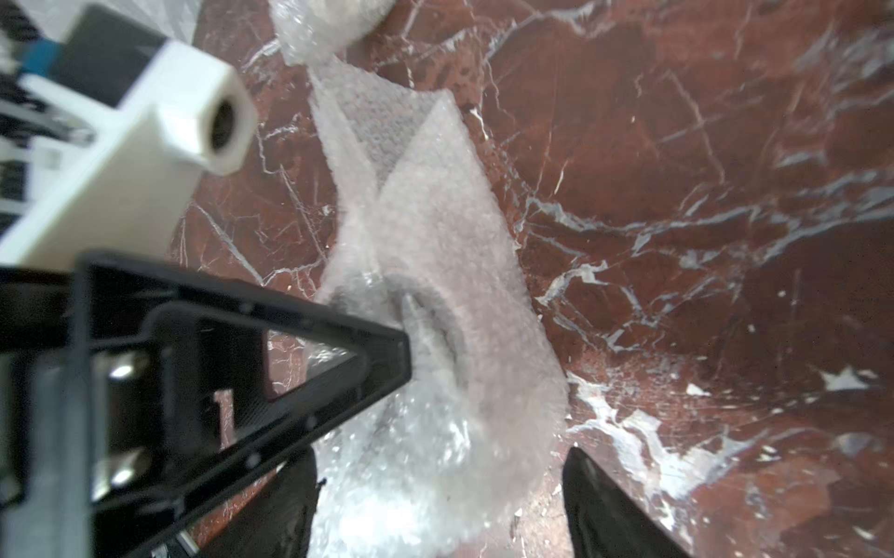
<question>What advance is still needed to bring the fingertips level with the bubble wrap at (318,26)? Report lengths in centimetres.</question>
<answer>23.1</answer>
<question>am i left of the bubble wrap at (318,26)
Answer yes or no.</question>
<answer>No</answer>
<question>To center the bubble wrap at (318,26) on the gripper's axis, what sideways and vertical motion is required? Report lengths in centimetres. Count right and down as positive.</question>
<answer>-9.3, -14.4</answer>
